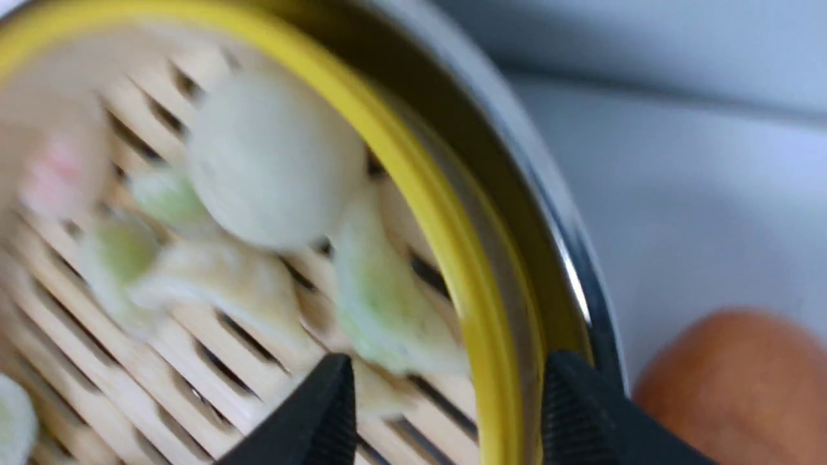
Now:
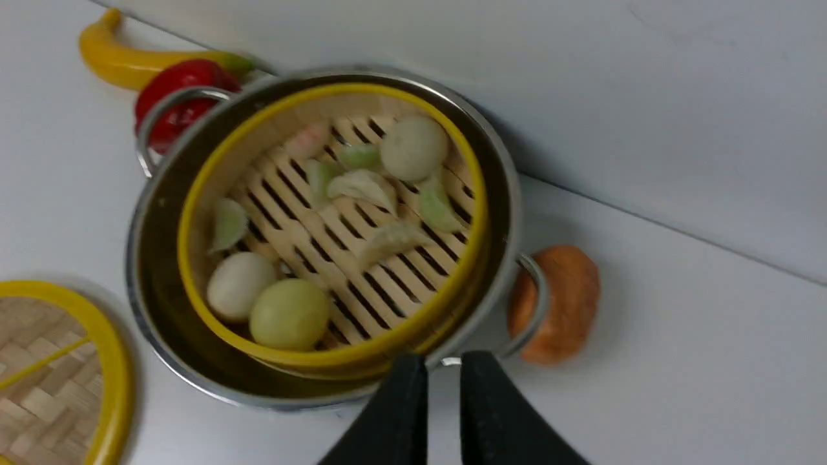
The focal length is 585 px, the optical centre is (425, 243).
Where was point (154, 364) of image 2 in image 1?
out of view
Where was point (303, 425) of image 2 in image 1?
out of view
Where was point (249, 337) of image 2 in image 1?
out of view
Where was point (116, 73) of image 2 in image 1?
out of view
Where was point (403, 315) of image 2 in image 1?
out of view
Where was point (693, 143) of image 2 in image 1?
out of view
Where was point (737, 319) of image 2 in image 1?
out of view
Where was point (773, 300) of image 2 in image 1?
out of view
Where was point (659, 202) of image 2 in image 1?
out of view
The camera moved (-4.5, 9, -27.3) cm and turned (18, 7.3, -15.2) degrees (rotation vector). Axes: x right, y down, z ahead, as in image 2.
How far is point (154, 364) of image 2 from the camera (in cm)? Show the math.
In image 1: out of view, so can't triangulate
Depth ≈ 45.0 cm
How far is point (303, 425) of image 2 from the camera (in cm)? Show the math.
In image 1: out of view, so can't triangulate
Depth ≈ 43.0 cm
